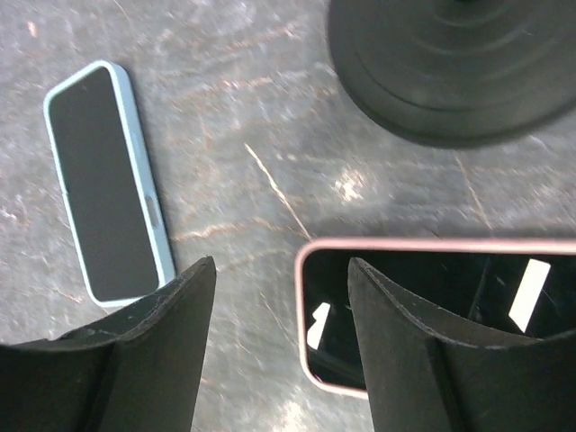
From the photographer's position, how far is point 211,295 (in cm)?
14.3

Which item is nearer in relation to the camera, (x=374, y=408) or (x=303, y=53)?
(x=374, y=408)

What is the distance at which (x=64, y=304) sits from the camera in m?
0.28

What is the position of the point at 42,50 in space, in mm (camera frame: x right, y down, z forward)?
(-176, -120, 252)

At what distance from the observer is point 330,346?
17.2 cm

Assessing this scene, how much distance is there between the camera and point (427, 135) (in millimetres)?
147

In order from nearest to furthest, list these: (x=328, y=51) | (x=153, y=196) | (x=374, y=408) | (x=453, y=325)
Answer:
1. (x=453, y=325)
2. (x=374, y=408)
3. (x=328, y=51)
4. (x=153, y=196)

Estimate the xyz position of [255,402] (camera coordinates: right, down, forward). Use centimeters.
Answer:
(-1.9, 11.1, 20.9)

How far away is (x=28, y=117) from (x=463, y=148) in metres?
0.30

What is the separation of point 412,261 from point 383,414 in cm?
7.0

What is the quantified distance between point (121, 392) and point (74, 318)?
252 millimetres

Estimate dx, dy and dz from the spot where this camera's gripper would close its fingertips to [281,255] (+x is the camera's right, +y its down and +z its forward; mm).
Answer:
(-1, 0, 41)

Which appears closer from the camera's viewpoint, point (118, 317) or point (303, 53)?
point (118, 317)

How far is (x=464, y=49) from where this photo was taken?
0.13 metres

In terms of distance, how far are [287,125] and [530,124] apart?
10.5 cm

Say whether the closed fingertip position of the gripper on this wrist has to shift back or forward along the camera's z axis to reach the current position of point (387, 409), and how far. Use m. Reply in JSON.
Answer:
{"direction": "back", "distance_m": 0.054}

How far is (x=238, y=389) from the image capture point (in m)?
0.21

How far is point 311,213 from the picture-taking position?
180 millimetres

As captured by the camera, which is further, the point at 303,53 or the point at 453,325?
the point at 303,53

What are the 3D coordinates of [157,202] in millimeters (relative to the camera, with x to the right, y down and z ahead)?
(-79, -8, 217)

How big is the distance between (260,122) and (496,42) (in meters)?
0.11

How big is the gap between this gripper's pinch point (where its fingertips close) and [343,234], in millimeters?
41

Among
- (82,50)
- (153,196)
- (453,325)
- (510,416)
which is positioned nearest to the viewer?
(510,416)

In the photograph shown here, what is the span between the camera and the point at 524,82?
0.13m

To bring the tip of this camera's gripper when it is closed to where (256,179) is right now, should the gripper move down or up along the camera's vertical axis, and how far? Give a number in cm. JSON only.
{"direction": "up", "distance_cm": 4.1}

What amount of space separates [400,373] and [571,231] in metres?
0.10

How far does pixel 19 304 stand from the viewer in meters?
0.30
